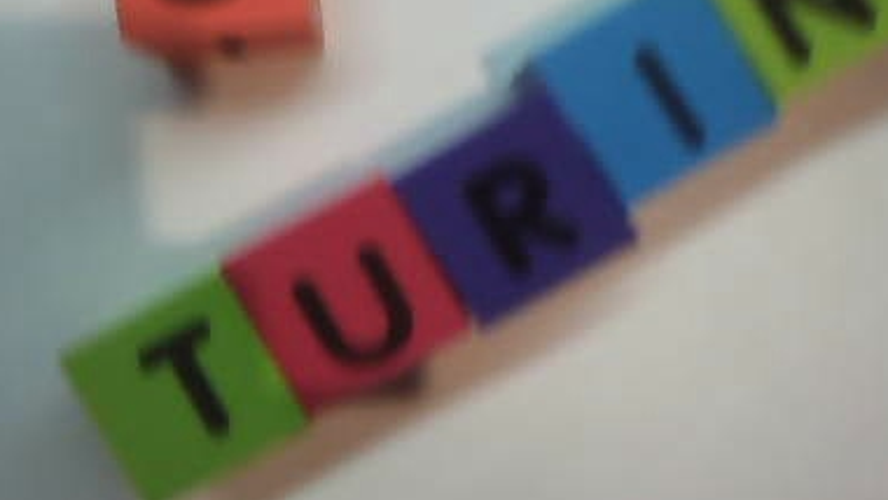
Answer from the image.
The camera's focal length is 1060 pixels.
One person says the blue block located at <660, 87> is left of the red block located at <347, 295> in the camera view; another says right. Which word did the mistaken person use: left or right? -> Left.
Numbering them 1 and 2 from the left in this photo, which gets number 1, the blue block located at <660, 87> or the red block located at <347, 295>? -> The red block.
